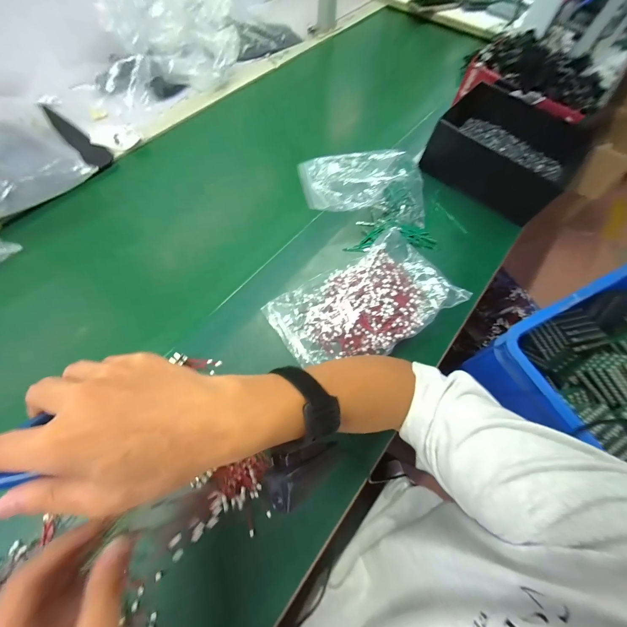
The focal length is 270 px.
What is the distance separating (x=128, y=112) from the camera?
58.4cm

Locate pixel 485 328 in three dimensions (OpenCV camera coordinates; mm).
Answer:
(494, 42, 764)

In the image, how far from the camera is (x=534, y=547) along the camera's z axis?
0.171m

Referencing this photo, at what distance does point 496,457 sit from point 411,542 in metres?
0.157

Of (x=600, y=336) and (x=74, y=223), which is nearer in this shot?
(x=74, y=223)

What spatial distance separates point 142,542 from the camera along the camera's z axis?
281 millimetres

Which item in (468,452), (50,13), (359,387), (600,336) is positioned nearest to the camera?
(468,452)

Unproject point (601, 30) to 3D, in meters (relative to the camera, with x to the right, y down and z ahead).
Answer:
(0.689, -0.678, 0.637)

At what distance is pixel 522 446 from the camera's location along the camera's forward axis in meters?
0.201

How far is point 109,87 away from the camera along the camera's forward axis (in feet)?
1.817

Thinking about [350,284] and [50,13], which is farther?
[50,13]

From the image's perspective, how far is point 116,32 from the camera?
58.7 centimetres

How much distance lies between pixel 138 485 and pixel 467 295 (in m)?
0.396

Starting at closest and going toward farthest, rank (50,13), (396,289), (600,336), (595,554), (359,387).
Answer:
(595,554), (359,387), (396,289), (600,336), (50,13)

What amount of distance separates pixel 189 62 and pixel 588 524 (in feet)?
3.351

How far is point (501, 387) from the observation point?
504mm

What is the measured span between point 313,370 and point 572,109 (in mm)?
699

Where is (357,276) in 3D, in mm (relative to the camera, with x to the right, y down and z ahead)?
(61, -53, 375)

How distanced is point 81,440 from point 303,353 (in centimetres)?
25.8

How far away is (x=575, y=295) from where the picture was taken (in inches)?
19.05

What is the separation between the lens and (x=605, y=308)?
2.241 ft

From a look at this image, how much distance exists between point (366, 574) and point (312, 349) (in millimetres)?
309

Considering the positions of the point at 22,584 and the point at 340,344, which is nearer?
the point at 22,584
